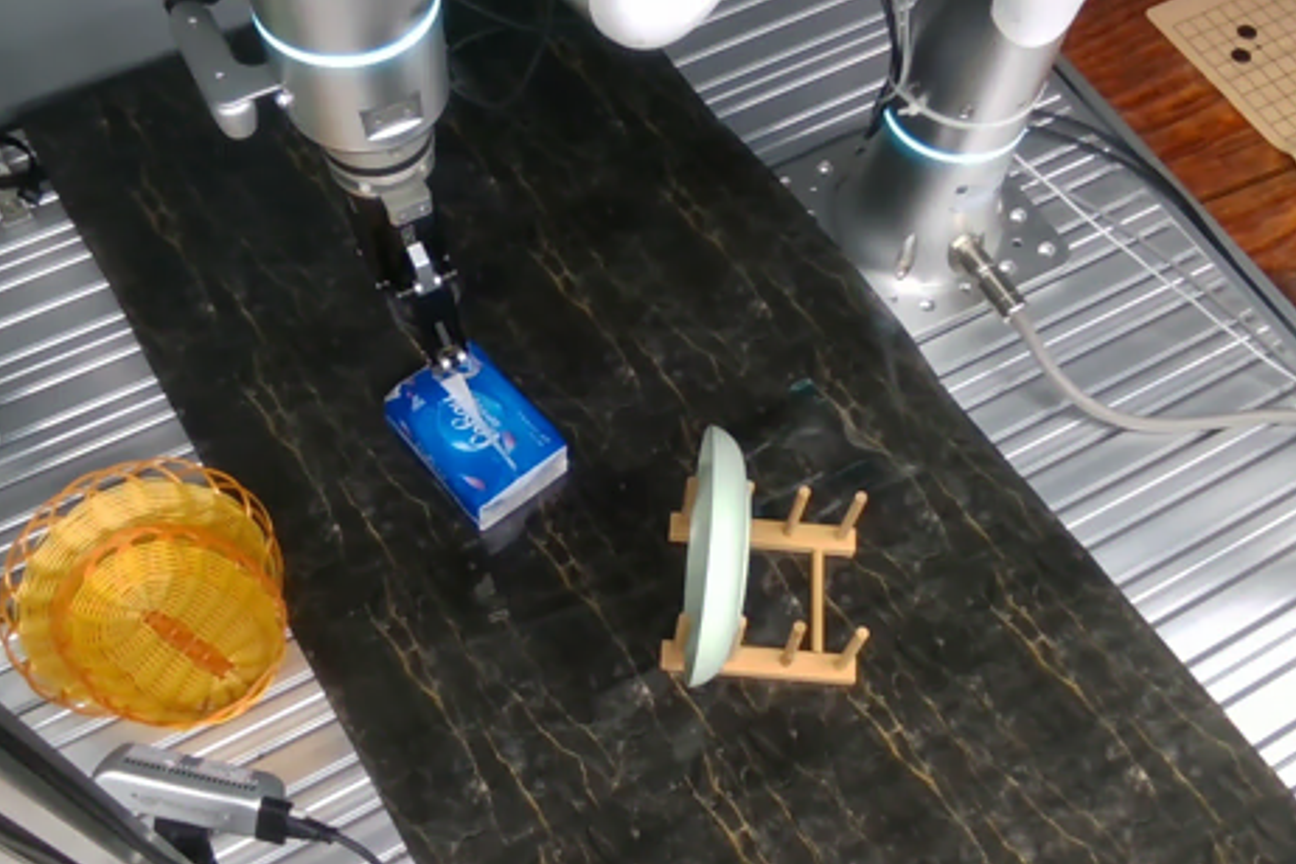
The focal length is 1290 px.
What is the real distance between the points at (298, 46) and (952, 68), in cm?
54.3
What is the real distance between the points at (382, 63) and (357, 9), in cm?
4.7
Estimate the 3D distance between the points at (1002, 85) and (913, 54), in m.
0.07
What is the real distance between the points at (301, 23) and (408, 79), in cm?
7.1
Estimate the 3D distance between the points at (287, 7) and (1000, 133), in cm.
62.8
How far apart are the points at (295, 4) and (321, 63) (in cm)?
5.2
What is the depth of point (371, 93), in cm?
70.2
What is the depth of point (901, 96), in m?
1.06
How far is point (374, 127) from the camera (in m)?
0.73
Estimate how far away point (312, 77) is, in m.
0.70
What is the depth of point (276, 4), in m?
0.65
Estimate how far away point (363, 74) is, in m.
0.69
